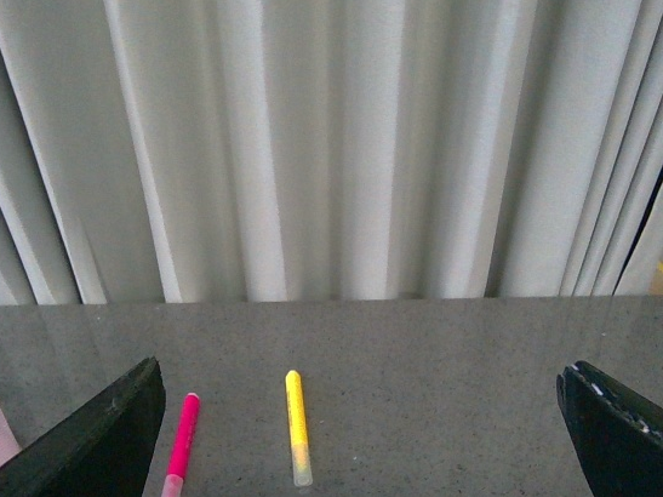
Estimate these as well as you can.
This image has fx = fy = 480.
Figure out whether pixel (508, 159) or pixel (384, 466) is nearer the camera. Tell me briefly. The nearer one is pixel (384, 466).
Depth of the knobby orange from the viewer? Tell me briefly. I can't answer that: there isn't a knobby orange in the photo.
